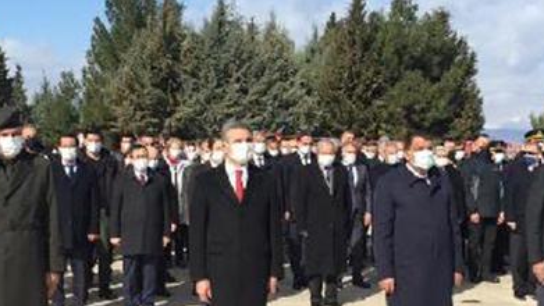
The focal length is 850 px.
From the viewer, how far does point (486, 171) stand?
12.9 meters

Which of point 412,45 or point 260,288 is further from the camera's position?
point 412,45

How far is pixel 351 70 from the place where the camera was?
4335 cm

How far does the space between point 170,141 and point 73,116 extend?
1718 inches

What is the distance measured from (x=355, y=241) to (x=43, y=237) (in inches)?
288

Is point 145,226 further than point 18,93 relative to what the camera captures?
No

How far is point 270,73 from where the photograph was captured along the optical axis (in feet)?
130

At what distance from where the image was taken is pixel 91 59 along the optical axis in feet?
193

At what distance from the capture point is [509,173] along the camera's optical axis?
1237cm

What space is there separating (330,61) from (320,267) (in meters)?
34.9

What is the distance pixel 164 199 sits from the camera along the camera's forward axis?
32.8ft

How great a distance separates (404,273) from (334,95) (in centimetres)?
3711

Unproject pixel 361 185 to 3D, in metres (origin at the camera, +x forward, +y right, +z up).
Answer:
(12.03, 1.26, -0.46)

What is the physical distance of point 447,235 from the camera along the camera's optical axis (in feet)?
20.7

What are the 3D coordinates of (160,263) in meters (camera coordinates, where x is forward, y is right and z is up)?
(10.80, -1.43, -1.42)

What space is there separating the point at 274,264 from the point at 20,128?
198 cm

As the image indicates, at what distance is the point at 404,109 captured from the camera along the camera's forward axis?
44430 millimetres

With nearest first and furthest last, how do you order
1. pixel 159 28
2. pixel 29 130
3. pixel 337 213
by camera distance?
pixel 29 130 < pixel 337 213 < pixel 159 28

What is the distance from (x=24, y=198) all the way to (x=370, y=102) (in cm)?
3900

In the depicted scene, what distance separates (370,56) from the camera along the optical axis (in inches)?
1728

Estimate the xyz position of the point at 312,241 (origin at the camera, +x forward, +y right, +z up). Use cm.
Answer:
(1041, 49, -109)

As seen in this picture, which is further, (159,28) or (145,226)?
(159,28)

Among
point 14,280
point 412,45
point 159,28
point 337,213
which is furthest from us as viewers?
point 412,45
